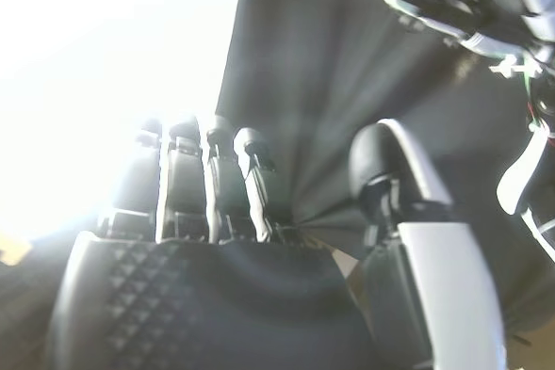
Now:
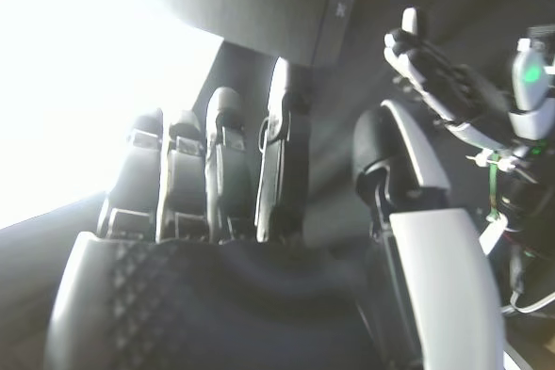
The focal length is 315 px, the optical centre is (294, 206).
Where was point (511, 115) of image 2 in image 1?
[524, 18]
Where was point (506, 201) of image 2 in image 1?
[544, 106]
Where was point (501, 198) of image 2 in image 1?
[539, 103]
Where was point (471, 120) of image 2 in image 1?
[484, 30]
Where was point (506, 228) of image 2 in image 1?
[550, 135]
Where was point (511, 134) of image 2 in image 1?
[530, 36]
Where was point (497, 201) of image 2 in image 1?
[536, 108]
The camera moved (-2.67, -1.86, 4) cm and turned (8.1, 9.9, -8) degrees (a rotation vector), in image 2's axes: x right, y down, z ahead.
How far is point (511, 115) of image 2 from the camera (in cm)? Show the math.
In image 1: (524, 18)
Lens distortion: too large to triangulate
Depth by eye ≈ 30.3 cm
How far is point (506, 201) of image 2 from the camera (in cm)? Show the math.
In image 1: (544, 106)
Lens distortion: too large to triangulate
Depth by eye ≈ 43.5 cm
